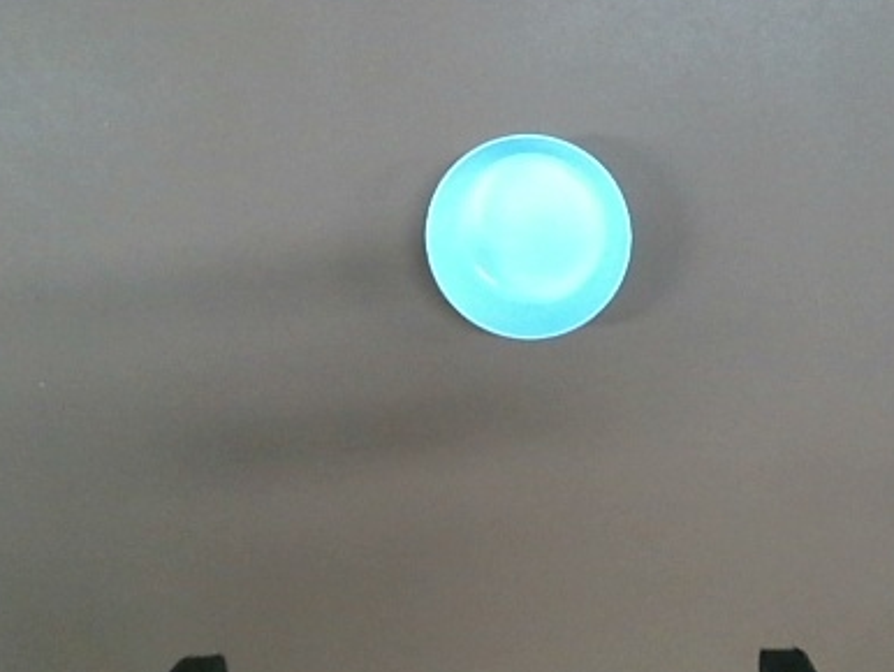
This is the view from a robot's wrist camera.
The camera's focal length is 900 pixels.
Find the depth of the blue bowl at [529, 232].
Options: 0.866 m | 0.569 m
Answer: 0.569 m
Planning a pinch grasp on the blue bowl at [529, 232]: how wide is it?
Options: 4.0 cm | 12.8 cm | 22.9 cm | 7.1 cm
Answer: 12.8 cm
